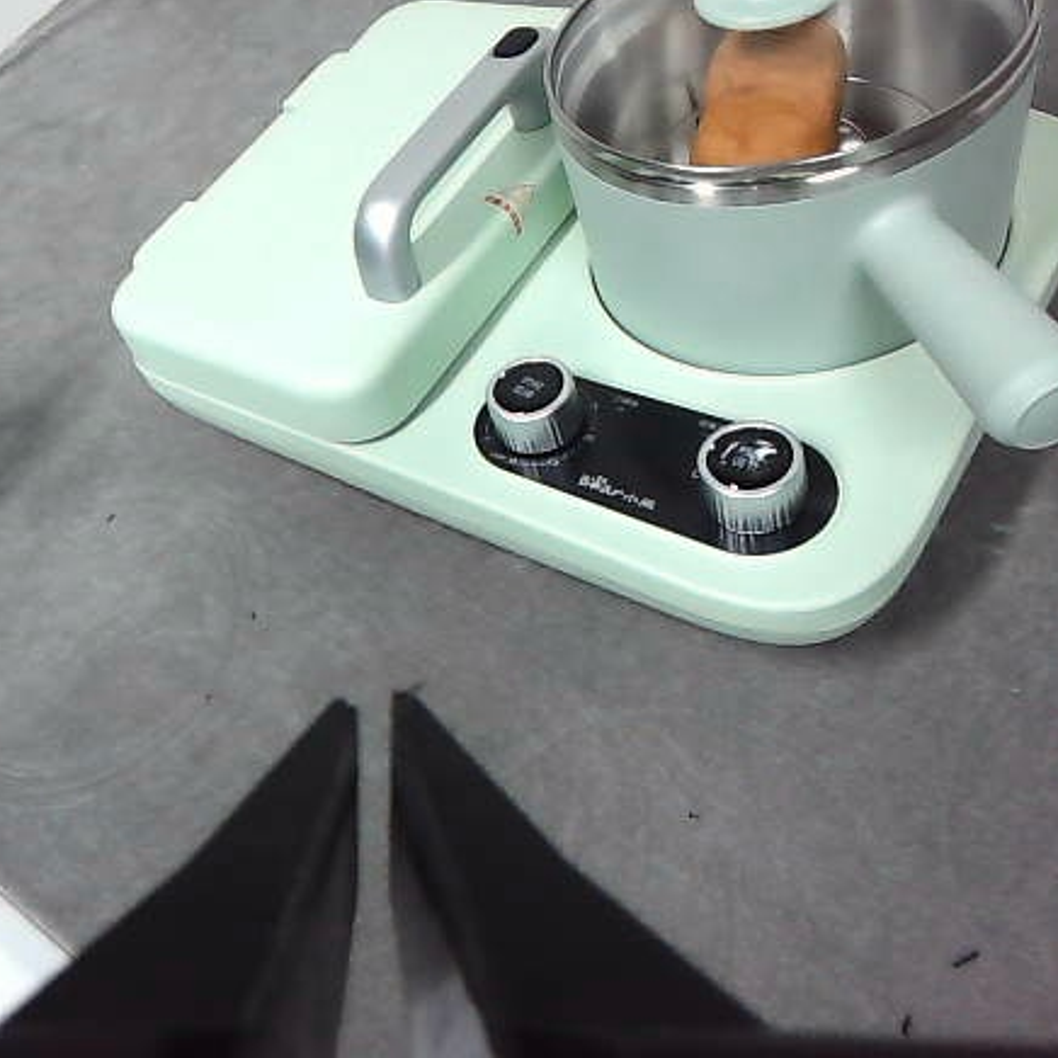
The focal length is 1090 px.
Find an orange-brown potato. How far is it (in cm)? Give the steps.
Location: (772, 81)
Edges: (707, 92), (843, 92)
Size in pixels = 843 - 707 = 136 px
True size ≈ 4.4 cm
Depth = focal length * true size / size in pixels = 1090 * 4.4 / 136 = 35.3 cm
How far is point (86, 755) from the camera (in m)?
0.457
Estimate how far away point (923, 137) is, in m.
0.325
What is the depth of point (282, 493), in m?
0.514
